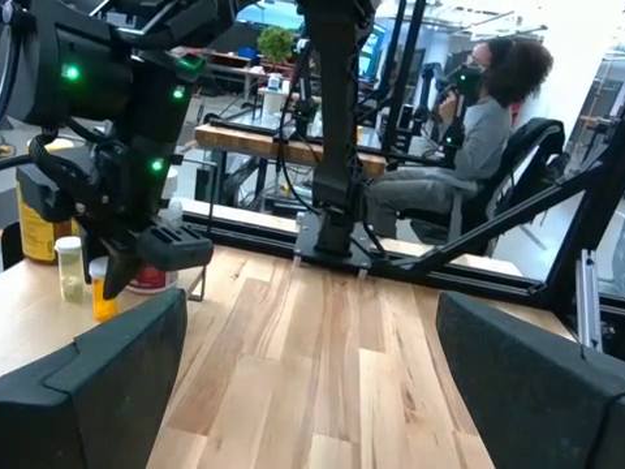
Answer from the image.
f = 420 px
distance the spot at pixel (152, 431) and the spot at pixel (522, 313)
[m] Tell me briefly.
Just about 0.676 metres.
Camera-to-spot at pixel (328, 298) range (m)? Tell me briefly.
Somewhere near 0.596 metres.
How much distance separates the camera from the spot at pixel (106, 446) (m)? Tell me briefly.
The camera is 0.064 metres from the spot at pixel (106, 446).
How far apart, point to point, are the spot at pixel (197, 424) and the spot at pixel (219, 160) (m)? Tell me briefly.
It comes to 1.413 metres.
